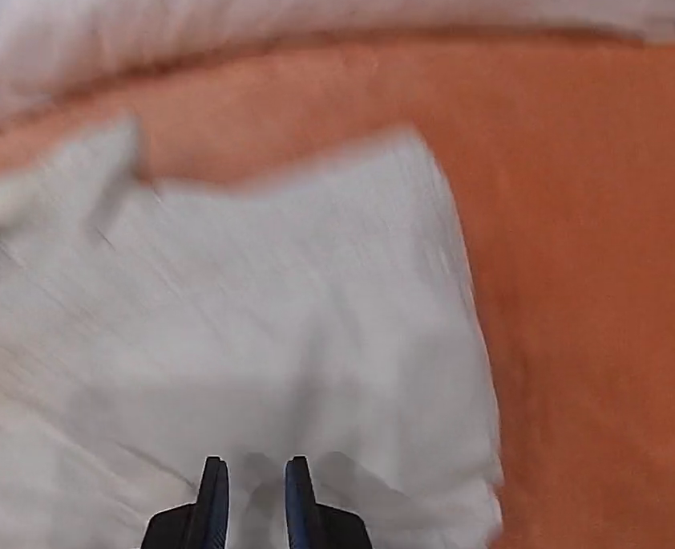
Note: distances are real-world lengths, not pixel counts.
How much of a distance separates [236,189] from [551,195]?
0.680 ft

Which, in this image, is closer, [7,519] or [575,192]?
[7,519]

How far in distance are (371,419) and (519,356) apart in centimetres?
9.0

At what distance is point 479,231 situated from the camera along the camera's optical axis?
26.8 cm

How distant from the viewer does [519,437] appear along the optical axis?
178 mm

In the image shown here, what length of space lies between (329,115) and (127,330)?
10.50 inches

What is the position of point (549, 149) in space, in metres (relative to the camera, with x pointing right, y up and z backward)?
(0.153, 0.092, -0.325)

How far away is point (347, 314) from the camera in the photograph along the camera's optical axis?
17.9cm

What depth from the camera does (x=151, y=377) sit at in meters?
0.173

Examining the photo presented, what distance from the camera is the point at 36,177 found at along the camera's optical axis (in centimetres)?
31.4

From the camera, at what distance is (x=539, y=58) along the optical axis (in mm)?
462

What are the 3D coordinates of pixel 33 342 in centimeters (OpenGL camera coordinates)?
(-14.4, -2.9, -20.2)

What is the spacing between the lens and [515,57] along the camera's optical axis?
0.464m

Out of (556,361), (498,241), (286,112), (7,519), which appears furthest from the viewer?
(286,112)

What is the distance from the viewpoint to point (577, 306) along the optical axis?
222mm

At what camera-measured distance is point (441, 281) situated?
182 mm

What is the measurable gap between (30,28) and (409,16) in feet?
1.663

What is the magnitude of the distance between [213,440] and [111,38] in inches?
23.92

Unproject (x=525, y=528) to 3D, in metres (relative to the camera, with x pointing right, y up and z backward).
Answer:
(0.071, -0.086, -0.152)

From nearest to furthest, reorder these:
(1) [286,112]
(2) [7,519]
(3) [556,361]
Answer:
(2) [7,519] < (3) [556,361] < (1) [286,112]

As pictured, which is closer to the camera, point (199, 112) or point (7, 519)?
point (7, 519)

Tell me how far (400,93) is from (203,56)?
31.0 centimetres

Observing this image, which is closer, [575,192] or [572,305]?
[572,305]
